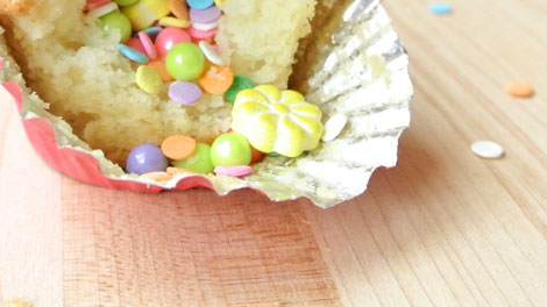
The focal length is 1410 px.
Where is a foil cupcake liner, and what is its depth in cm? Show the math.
Position in the image: (321, 73)
Edges: (25, 129), (409, 94)
Size in the image = √((409 − 25)² + (129 − 94)²) = 386 px
Physical size ≈ 6.6 cm
Distance = focal length × physical size / size in the image = 1410 × 6.6 / 386 = 24.1 cm
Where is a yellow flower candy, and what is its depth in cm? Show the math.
Position in the image: (277, 120)
Edges: (233, 105), (320, 135)
Size in the image = √((320 − 233)² + (135 − 105)²) = 92 px
Physical size ≈ 1.6 cm
Distance = focal length × physical size / size in the image = 1410 × 1.6 / 92 = 24.5 cm
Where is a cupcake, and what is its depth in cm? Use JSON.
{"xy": [178, 19], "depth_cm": 25.0}
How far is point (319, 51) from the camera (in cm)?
26.1
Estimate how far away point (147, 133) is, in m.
0.244
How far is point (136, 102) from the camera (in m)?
0.243
